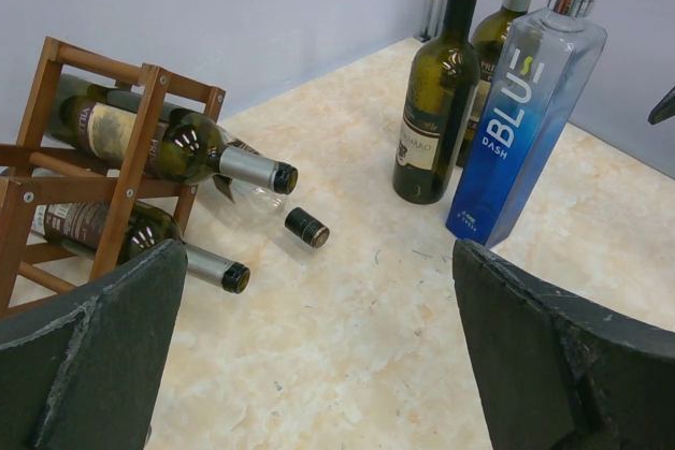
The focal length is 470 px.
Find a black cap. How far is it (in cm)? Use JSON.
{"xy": [301, 223], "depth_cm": 53.2}
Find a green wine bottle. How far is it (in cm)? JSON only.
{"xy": [491, 31], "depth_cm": 52.9}
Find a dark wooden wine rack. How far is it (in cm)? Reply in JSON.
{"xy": [36, 189], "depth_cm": 32.3}
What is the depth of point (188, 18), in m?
0.623
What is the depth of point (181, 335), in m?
0.485
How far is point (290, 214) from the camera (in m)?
0.540
